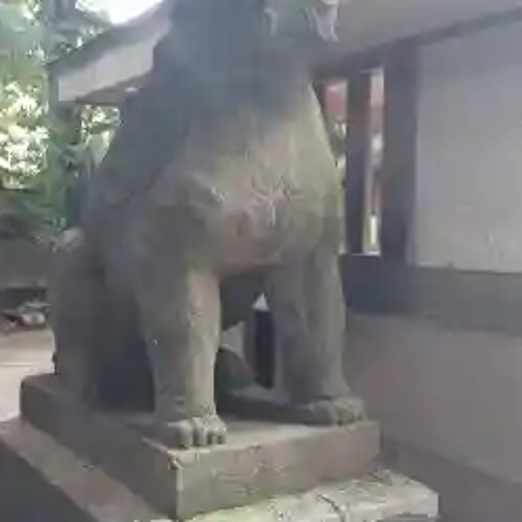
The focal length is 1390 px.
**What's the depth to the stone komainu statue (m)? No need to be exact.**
2.3 metres

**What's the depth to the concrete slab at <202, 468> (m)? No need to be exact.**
2.3 metres

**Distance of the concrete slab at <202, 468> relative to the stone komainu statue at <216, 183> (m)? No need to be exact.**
0.5 metres

